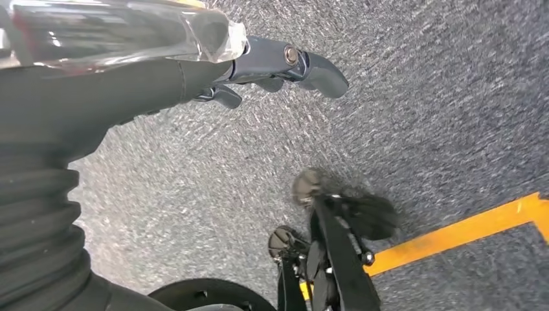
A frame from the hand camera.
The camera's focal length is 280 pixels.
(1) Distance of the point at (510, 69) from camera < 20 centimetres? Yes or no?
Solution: No
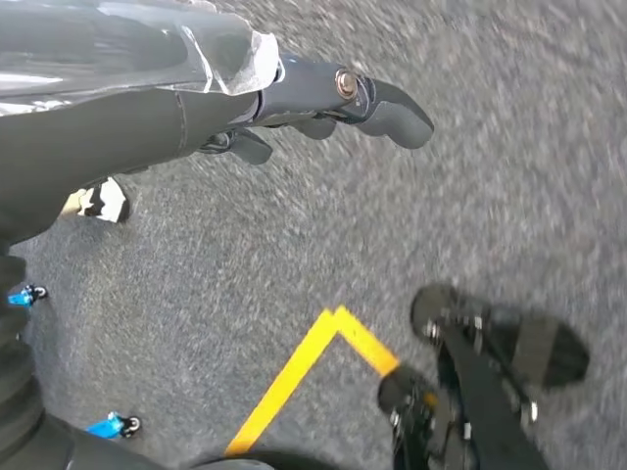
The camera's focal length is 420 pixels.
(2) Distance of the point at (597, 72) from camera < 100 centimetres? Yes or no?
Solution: Yes
